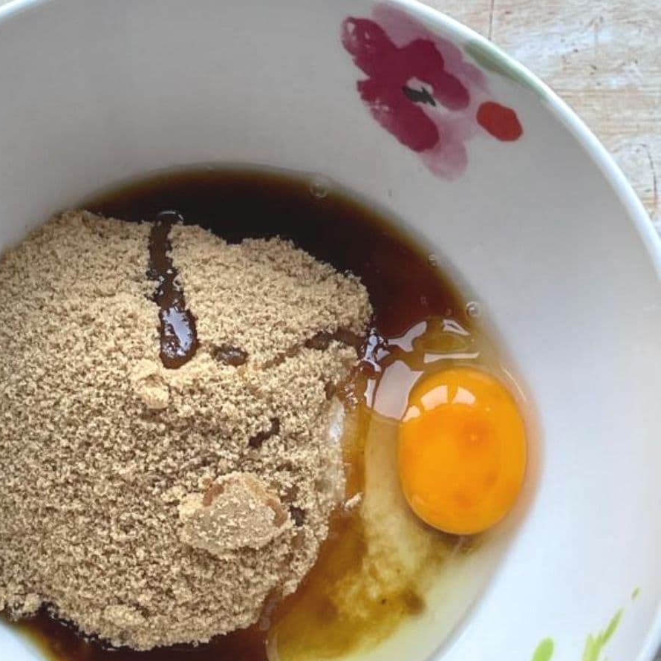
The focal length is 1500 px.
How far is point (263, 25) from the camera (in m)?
0.335
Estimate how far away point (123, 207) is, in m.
0.376
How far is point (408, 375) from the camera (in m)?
0.382
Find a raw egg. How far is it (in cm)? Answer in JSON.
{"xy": [460, 450], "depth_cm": 36.6}
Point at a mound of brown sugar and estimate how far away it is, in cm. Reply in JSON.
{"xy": [143, 432], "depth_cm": 34.7}
